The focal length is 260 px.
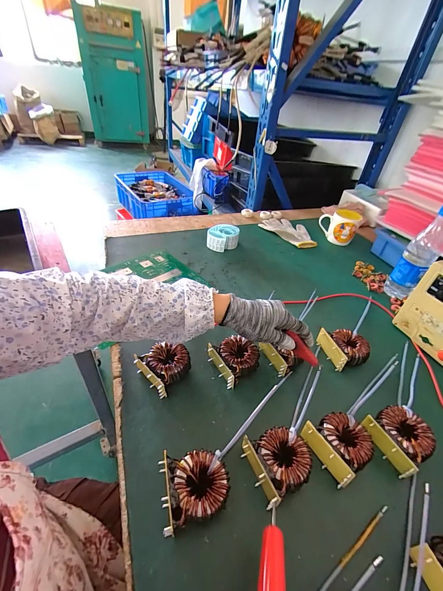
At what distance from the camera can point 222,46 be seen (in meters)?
1.05

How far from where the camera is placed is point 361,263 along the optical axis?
76.9cm

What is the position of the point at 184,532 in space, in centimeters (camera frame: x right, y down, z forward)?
(-4.2, 26.5, 29.3)

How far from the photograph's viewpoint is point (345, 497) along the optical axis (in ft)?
1.07

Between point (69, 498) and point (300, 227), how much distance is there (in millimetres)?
922

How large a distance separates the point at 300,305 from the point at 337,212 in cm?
42.7

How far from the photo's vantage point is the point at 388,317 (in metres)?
0.60

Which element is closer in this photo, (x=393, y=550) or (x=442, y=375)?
(x=393, y=550)

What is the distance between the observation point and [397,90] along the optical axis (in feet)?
3.43

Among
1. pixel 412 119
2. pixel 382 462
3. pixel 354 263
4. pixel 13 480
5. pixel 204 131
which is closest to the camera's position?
pixel 13 480

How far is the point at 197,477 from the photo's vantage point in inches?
12.00

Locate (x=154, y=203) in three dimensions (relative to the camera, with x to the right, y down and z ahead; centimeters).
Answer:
(-41.8, -57.4, 162.8)

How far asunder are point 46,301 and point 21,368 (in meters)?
0.07

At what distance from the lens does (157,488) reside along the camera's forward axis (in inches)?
12.61

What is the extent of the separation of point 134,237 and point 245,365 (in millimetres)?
534

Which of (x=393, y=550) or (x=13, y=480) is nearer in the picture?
(x=13, y=480)

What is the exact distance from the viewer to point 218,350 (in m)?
0.45

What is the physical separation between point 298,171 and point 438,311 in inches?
36.83

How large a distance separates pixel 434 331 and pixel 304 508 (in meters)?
0.41

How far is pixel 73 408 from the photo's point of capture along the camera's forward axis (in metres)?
1.09

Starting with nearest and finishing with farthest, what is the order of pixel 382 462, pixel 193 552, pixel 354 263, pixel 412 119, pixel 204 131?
1. pixel 193 552
2. pixel 382 462
3. pixel 354 263
4. pixel 412 119
5. pixel 204 131

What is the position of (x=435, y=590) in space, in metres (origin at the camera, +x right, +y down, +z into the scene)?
(0.212, 0.291, 0.259)
